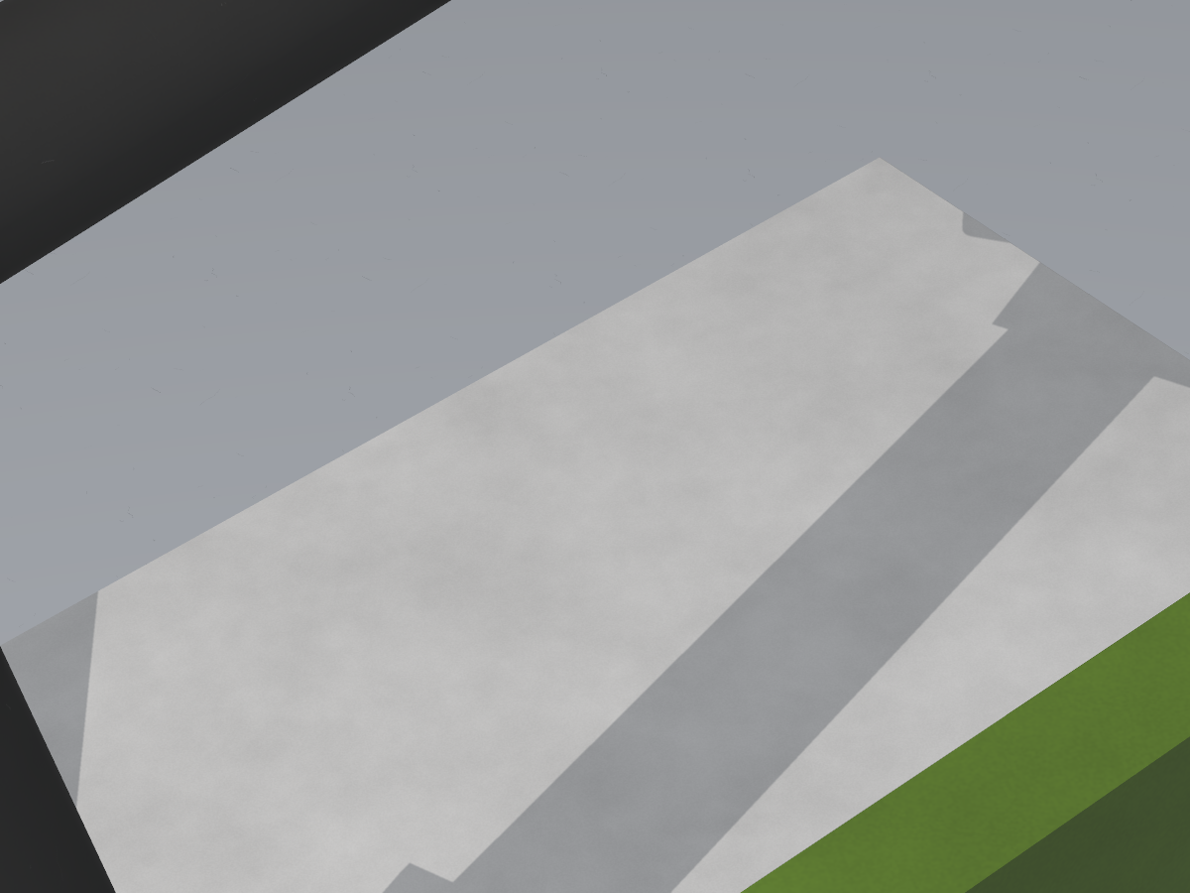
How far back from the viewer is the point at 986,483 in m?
1.289

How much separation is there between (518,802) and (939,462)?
249 mm

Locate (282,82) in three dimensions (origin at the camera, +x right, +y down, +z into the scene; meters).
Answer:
(-0.078, -0.090, 0.765)

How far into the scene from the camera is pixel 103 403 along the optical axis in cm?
263.4

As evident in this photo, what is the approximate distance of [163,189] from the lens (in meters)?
2.856

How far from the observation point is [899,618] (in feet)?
4.052

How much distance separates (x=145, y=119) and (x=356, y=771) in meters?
0.513

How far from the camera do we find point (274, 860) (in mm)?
1168

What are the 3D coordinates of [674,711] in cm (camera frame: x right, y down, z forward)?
(3.1, 10.4, 120.8)

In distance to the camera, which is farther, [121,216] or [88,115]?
[121,216]

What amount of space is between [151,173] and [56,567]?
1787 mm

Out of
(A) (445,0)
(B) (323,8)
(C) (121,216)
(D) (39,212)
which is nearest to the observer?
(D) (39,212)

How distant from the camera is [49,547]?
98.65 inches

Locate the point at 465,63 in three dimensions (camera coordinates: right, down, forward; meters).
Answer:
(-0.124, -0.368, 2.966)

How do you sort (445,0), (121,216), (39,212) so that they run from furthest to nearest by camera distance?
(121,216) → (445,0) → (39,212)

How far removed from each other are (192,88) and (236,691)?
533mm

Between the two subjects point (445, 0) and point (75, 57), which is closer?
point (75, 57)

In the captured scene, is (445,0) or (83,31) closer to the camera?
(83,31)

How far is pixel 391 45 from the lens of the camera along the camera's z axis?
9.838 ft

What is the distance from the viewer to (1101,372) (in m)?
1.335

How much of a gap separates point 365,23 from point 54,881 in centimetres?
23.9

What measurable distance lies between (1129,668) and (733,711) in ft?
2.514

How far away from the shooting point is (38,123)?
706 mm
